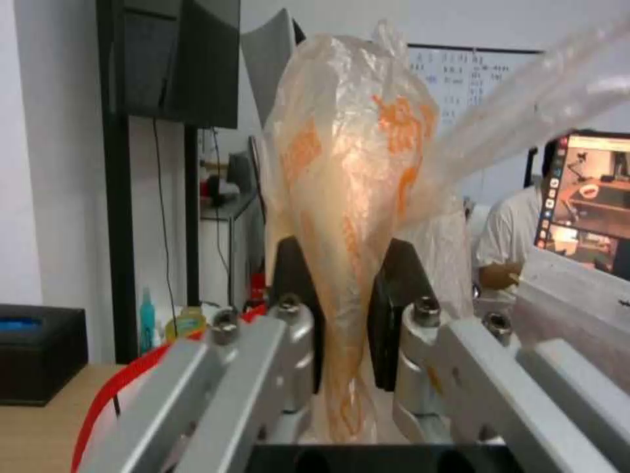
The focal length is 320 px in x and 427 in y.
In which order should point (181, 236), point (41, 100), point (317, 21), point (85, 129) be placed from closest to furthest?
1. point (41, 100)
2. point (85, 129)
3. point (181, 236)
4. point (317, 21)

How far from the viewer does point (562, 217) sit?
1.092m

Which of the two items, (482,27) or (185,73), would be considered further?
(482,27)

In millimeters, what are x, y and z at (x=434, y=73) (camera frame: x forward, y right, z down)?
(2604, 965, -1002)

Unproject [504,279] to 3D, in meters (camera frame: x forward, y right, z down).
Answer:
(1.547, 0.914, 0.154)

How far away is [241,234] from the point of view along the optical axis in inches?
85.00

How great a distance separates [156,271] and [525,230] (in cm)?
174.9

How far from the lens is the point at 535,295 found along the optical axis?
0.246m

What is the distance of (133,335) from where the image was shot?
864mm

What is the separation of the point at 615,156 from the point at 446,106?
5.708ft

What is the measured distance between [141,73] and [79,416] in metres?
0.559

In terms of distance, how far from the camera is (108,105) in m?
0.709

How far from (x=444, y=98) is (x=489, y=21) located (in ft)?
2.107

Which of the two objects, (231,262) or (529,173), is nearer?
(231,262)

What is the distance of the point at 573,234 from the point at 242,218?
1745 mm

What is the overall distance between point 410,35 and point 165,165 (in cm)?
226.5

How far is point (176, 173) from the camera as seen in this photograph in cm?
130.2

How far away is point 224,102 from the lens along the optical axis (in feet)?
4.294

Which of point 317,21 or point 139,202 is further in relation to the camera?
point 317,21

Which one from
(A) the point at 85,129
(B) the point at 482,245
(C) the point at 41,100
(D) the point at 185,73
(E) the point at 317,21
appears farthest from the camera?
(E) the point at 317,21

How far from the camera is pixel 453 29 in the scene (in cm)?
267.7

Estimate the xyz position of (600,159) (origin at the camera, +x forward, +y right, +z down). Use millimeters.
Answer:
(1044, 931, -190)

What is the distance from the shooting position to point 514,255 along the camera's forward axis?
1.658 meters
